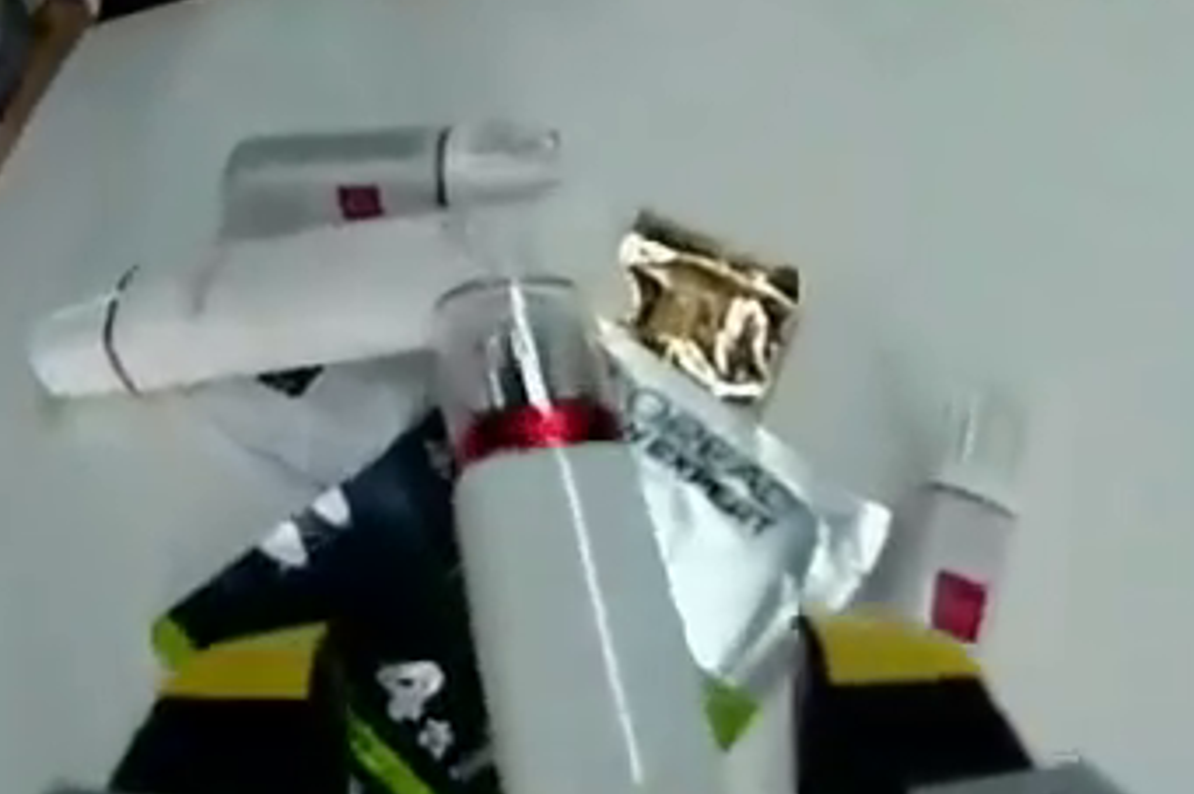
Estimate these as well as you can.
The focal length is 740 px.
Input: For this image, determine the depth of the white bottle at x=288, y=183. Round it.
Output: Its depth is about 24 centimetres.
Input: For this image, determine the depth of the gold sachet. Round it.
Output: Its depth is about 23 centimetres.
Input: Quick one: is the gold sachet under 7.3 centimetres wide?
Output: Yes
